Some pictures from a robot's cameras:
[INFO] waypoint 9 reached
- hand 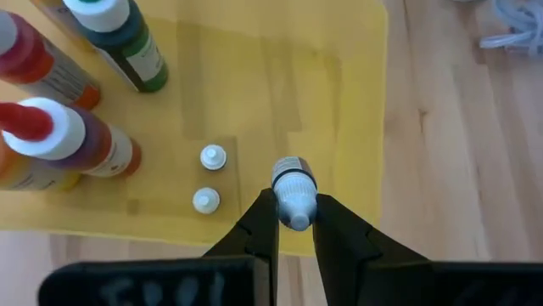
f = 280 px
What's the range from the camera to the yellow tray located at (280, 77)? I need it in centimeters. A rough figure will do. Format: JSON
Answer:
{"result_cm": 25}
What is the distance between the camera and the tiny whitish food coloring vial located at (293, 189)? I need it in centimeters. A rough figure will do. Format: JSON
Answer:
{"result_cm": 10}
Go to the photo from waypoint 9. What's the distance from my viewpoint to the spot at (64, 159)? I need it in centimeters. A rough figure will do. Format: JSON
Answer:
{"result_cm": 13}
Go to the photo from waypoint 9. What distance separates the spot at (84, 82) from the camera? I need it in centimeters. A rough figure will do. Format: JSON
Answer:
{"result_cm": 19}
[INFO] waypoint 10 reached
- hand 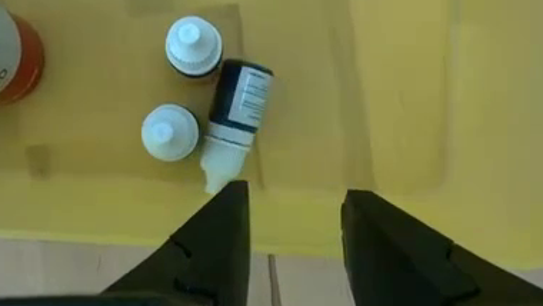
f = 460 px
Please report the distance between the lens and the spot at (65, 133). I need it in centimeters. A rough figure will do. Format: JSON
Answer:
{"result_cm": 17}
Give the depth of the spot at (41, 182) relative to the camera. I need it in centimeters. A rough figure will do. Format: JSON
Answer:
{"result_cm": 17}
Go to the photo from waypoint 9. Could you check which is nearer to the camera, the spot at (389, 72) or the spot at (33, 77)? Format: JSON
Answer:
{"result": "spot at (33, 77)"}
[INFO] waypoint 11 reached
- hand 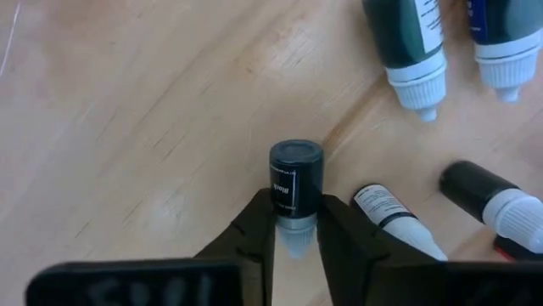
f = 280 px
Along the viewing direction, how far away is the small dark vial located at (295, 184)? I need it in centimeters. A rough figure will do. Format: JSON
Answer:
{"result_cm": 9}
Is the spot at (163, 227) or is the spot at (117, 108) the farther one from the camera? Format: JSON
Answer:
{"result": "spot at (163, 227)"}
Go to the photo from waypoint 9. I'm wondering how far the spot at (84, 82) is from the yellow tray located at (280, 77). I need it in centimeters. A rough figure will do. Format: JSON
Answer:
{"result_cm": 15}
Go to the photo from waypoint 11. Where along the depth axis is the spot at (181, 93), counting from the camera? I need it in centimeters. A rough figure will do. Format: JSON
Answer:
{"result_cm": 9}
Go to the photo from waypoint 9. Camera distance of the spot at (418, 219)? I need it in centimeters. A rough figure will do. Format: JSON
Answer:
{"result_cm": 25}
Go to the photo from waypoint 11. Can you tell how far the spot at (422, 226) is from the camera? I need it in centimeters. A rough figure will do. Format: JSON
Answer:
{"result_cm": 10}
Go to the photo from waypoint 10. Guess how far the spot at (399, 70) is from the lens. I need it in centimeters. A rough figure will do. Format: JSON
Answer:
{"result_cm": 19}
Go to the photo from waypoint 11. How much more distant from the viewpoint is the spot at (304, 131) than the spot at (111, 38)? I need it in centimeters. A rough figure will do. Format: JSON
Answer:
{"result_cm": 2}
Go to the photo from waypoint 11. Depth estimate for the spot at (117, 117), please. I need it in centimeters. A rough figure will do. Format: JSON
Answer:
{"result_cm": 9}
